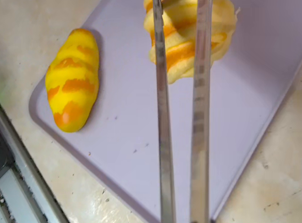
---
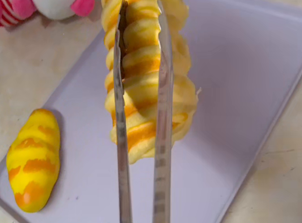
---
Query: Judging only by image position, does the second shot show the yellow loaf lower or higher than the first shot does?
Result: lower
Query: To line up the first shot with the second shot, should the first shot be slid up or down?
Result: down
